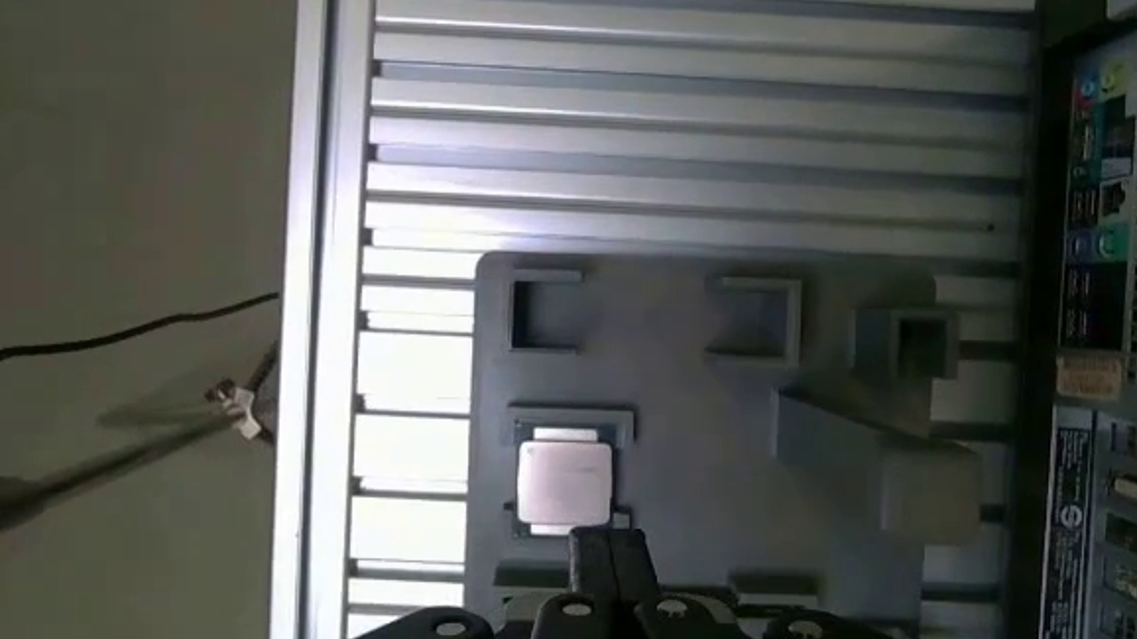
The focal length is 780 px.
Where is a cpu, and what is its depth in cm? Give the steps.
Pixel: (563, 482)
Endpoints: (516, 486), (612, 490)
Size in the image = √((612 - 516)² + (490 - 486)²) = 96 px
Actual size ≈ 4.3 cm
Distance = focal length · actual size / size in the image = 780 · 4.3 / 96 = 34.9 cm
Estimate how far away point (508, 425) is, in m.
0.35
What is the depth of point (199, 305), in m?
1.21
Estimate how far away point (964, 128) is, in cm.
37.0
